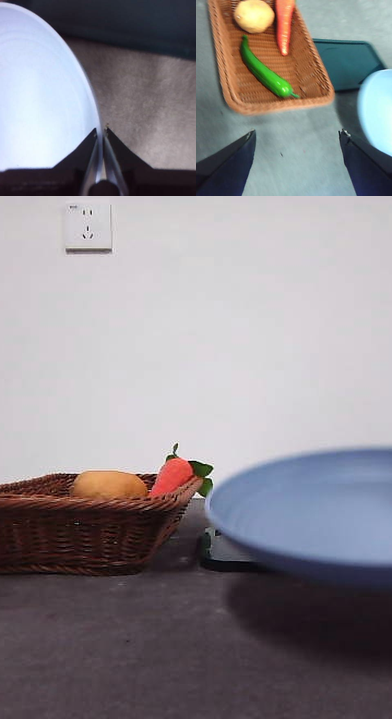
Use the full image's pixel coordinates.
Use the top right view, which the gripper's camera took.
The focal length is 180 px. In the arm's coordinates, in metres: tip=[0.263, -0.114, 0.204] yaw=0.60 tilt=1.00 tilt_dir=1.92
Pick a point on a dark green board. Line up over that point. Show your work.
Dark green board: pixel (346, 60)
Spot straight below the gripper: (252, 183)
Gap right in the picture ≈ 0.209 m
Gap up in the picture ≈ 0.318 m
Picture right, in the arm's axes = (cos(yaw), sin(yaw)) = (cos(0.60), sin(0.60)) = (0.825, 0.565)
Picture up, in the arm's axes = (-sin(yaw), cos(yaw)) = (-0.565, 0.825)
Move = gap right × picture right + gap up × picture up = 0.209 × (0.825, 0.565) + 0.318 × (-0.565, 0.825) = (-0.007, 0.380) m
Goal = tip + move = (0.263, -0.114) + (-0.007, 0.380) = (0.256, 0.266) m
Length of the move = √((-0.007)² + 0.380²) = 0.380 m
Lined up to begin with (within 0.02 m)? 0.380 ≥ 0.02, so no
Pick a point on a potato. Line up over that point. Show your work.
Potato: pixel (254, 15)
Spot straight below the gripper: (252, 183)
Gap right in the picture ≈ -0.050 m
Gap up in the picture ≈ 0.291 m
Picture right, in the arm's axes = (cos(yaw), sin(yaw)) = (cos(0.60), sin(0.60)) = (0.825, 0.565)
Picture up, in the arm's axes = (-sin(yaw), cos(yaw)) = (-0.565, 0.825)
Move = gap right × picture right + gap up × picture up = -0.050 × (0.825, 0.565) + 0.291 × (-0.565, 0.825) = (-0.206, 0.212) m
Goal = tip + move = (0.263, -0.114) + (-0.206, 0.212) = (0.057, 0.098) m
Length of the move = √((-0.206)² + 0.212²) = 0.296 m
Lined up to begin with (within 0.02 m)? 0.296 ≥ 0.02, so no
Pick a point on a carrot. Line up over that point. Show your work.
Carrot: pixel (283, 24)
Spot straight below the gripper: (252, 183)
Gap right in the picture ≈ 0.014 m
Gap up in the picture ≈ 0.313 m
Picture right, in the arm's axes = (cos(yaw), sin(yaw)) = (cos(0.60), sin(0.60)) = (0.825, 0.565)
Picture up, in the arm's axes = (-sin(yaw), cos(yaw)) = (-0.565, 0.825)
Move = gap right × picture right + gap up × picture up = 0.014 × (0.825, 0.565) + 0.313 × (-0.565, 0.825) = (-0.165, 0.266) m
Goal = tip + move = (0.263, -0.114) + (-0.165, 0.266) = (0.098, 0.152) m
Length of the move = √((-0.165)² + 0.266²) = 0.313 m
Lined up to begin with (within 0.02 m)? 0.313 ≥ 0.02, so no
